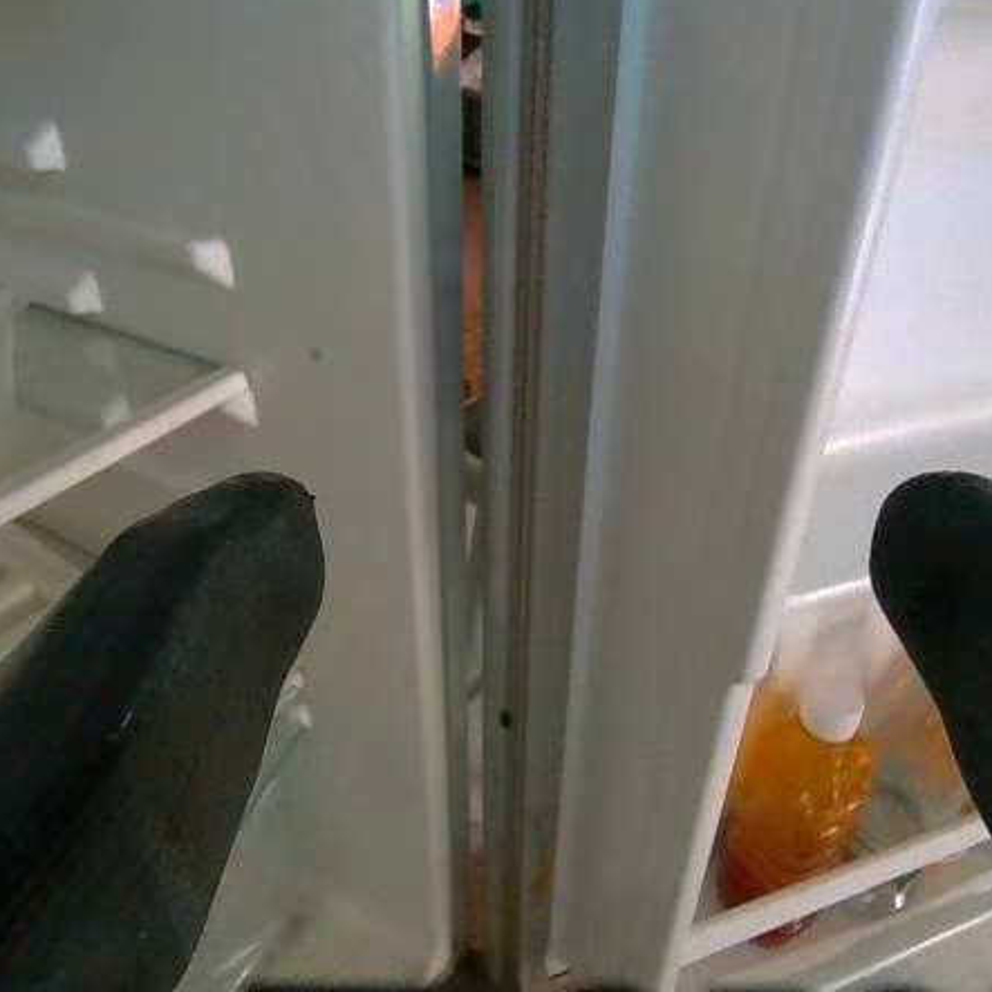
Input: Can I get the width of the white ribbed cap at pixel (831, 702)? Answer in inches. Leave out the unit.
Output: 1.2
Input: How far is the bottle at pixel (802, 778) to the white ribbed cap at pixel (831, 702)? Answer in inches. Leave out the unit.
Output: 1.7
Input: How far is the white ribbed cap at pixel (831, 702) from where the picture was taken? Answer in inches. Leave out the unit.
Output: 17.4
